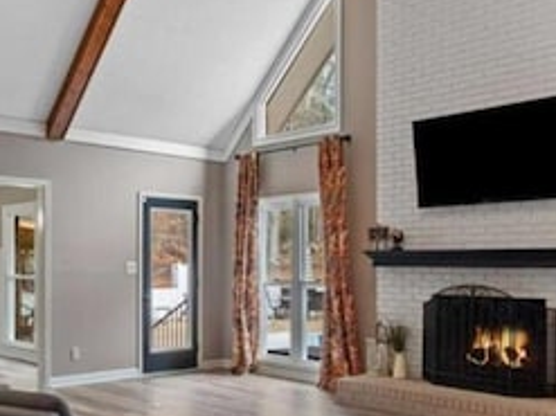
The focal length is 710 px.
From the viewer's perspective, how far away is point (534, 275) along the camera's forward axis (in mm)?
6203

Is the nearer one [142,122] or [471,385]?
[471,385]

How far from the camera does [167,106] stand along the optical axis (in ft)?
27.4

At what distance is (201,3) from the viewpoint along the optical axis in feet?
24.4

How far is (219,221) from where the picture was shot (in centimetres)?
935

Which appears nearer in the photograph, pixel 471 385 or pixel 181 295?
pixel 471 385

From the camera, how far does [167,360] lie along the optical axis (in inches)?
342

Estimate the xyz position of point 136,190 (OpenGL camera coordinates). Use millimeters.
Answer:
(-1729, 201, -8619)

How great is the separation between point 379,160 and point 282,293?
2.17 m

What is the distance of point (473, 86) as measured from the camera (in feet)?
22.0

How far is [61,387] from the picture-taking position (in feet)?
25.1

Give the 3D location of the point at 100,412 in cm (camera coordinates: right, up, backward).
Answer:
(-166, -191, -643)

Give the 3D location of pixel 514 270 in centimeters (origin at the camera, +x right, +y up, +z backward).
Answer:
(208, -57, -635)

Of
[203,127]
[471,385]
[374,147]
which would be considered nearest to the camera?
[471,385]

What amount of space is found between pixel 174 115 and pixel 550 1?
425 cm

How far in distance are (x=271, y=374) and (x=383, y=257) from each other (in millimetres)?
2368

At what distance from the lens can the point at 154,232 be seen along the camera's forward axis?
347 inches

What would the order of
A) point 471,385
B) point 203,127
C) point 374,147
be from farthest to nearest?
point 203,127 → point 374,147 → point 471,385

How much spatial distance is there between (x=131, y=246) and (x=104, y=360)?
1.41 metres

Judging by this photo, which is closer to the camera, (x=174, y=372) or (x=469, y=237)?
(x=469, y=237)

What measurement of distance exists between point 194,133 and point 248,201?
3.65 feet

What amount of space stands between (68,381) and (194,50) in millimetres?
3916

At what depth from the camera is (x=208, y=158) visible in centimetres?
932
